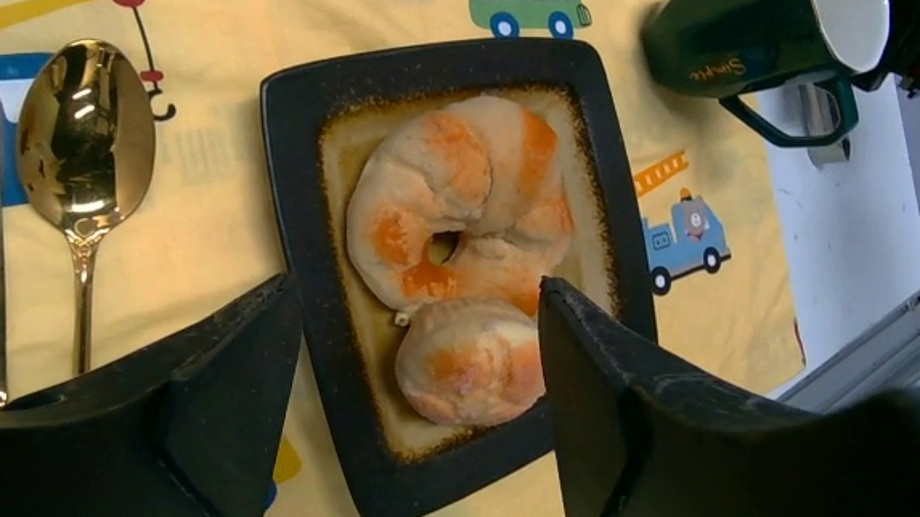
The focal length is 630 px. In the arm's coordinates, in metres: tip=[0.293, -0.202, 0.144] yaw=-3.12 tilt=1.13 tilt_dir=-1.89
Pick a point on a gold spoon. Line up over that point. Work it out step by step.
Gold spoon: pixel (87, 140)
Spot straight below the gripper: (249, 296)
Offset right in the image ~ -0.064 m
Offset up in the image ~ 0.048 m
Image right, in the arm's axes = (cos(yaw), sin(yaw)) = (cos(-3.12), sin(-3.12)) = (-1.000, -0.022)
Image up, in the arm's axes = (-sin(yaw), cos(yaw)) = (0.022, -1.000)
Move = offset right * image right + offset up * image up = -0.064 * (-1.000, -0.022) + 0.048 * (0.022, -1.000) = (0.065, -0.047) m
Target = tip + move = (0.293, -0.202) + (0.065, -0.047) = (0.358, -0.249) m
Distance to move = sqrt(0.065**2 + (-0.047)**2) = 0.080 m
Lined up before the move (within 0.02 m)? 0.080 >= 0.02, so no
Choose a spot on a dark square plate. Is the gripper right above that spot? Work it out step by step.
Dark square plate: pixel (329, 109)
Spot straight below the gripper: (249, 296)
Offset right in the image ~ 0.022 m
Offset up in the image ~ 0.075 m
Image right, in the arm's axes = (cos(yaw), sin(yaw)) = (cos(-3.12), sin(-3.12)) = (-1.000, -0.022)
Image up, in the arm's axes = (-sin(yaw), cos(yaw)) = (0.022, -1.000)
Move = offset right * image right + offset up * image up = 0.022 * (-1.000, -0.022) + 0.075 * (0.022, -1.000) = (-0.020, -0.075) m
Target = tip + move = (0.293, -0.202) + (-0.020, -0.075) = (0.273, -0.277) m
Distance to move = sqrt((-0.020)**2 + (-0.075)**2) = 0.078 m
Lined up (within 0.02 m)? 0.078 >= 0.02, so no
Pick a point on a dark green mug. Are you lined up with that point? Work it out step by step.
Dark green mug: pixel (790, 12)
Spot straight below the gripper: (249, 296)
Offset right in the image ~ 0.229 m
Offset up in the image ~ 0.141 m
Image right, in the arm's axes = (cos(yaw), sin(yaw)) = (cos(-3.12), sin(-3.12)) = (-1.000, -0.022)
Image up, in the arm's axes = (-sin(yaw), cos(yaw)) = (0.022, -1.000)
Move = offset right * image right + offset up * image up = 0.229 * (-1.000, -0.022) + 0.141 * (0.022, -1.000) = (-0.226, -0.146) m
Target = tip + move = (0.293, -0.202) + (-0.226, -0.146) = (0.067, -0.348) m
Distance to move = sqrt((-0.226)**2 + (-0.146)**2) = 0.269 m
Lined up (within 0.02 m)? 0.269 >= 0.02, so no
